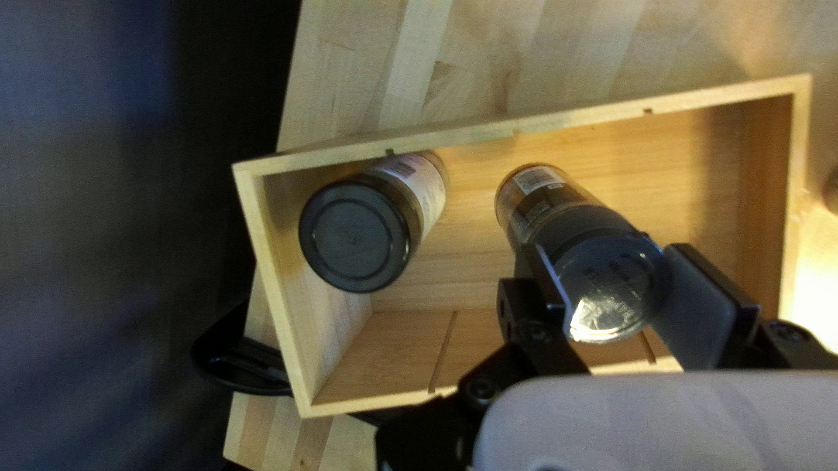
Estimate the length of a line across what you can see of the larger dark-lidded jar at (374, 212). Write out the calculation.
Actual size ≈ 5.0 cm
Opposite edges: (356, 173), (401, 271)
Apparent size = √((401 − 356)² + (271 − 173)²) = 108 px
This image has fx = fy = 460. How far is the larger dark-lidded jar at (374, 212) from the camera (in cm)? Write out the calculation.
Depth = focal length × actual size ÷ apparent size = 460 × 5.0 ÷ 108 = 21.3 cm
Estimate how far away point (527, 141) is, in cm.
30.3
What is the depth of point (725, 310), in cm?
12.0
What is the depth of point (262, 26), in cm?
52.0
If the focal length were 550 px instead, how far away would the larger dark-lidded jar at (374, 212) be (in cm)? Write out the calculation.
Depth = focal length × actual size ÷ apparent size = 550 × 5.0 ÷ 108 = 25.5 cm
